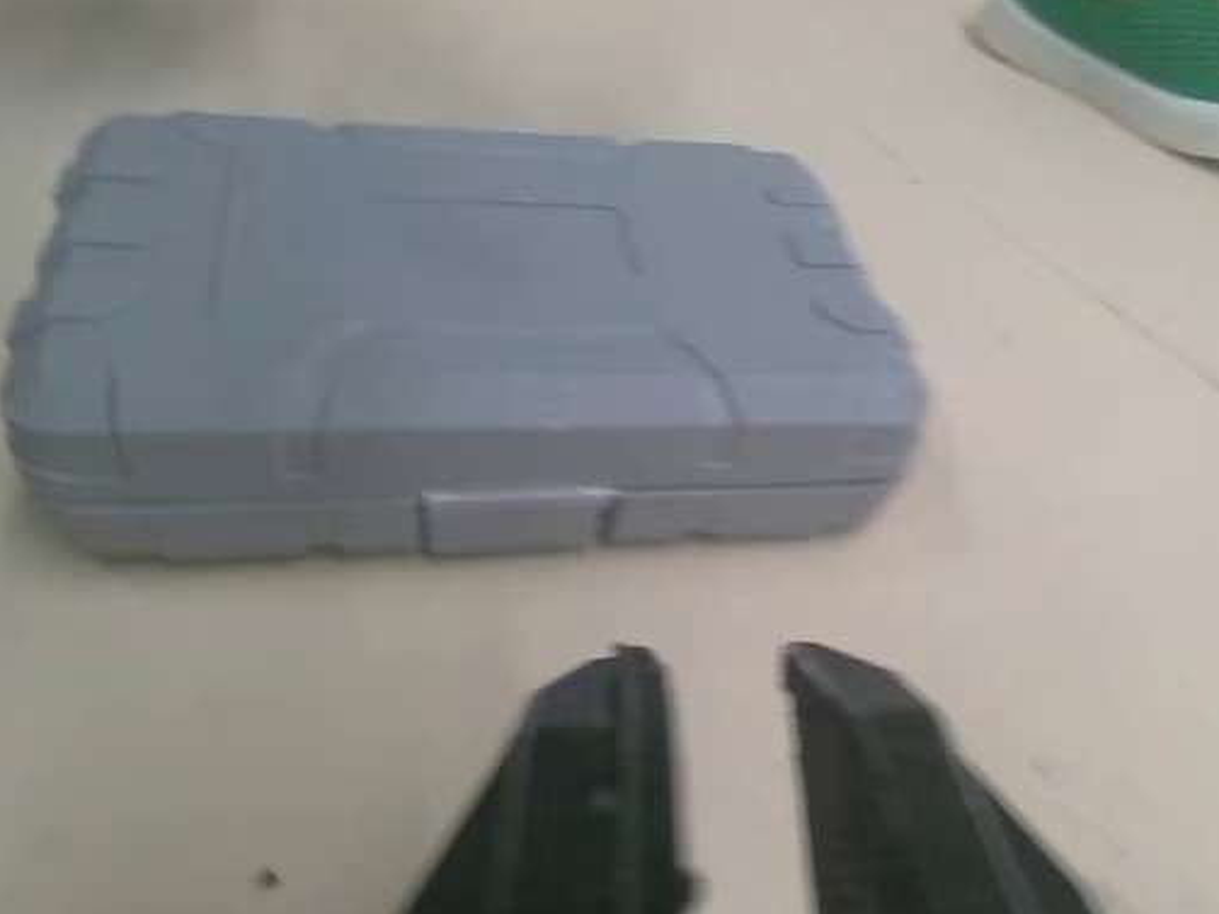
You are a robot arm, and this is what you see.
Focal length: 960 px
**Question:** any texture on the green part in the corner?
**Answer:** Yes, it has fine ridges or lines running across it.

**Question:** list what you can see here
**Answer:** A grey case, two dark gripper fingers, a pale tabletop-like surface and part of a green object with a white rim.

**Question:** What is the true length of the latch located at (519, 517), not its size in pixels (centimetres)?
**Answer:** Best guess, 3.6 cm.

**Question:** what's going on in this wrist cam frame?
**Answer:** A closed grey plastic case is lying on a cream-coloured surface, with the two dark gripper fingers pointing toward it from the bottom of the frame. The fingers are apart and nothing is held between them. Part of a green and white object shows in the top right corner, and the image is a bit blurry.

